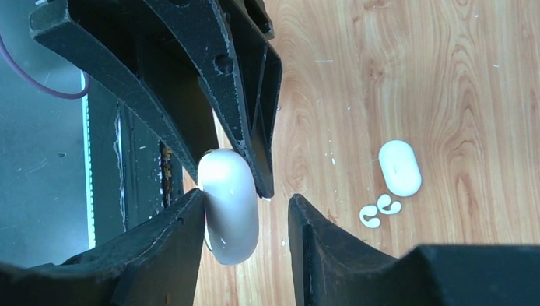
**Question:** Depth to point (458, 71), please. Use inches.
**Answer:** About 16.2 inches.

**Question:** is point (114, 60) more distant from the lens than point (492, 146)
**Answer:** no

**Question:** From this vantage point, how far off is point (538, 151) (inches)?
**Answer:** Point (538, 151) sits about 15.3 inches away.

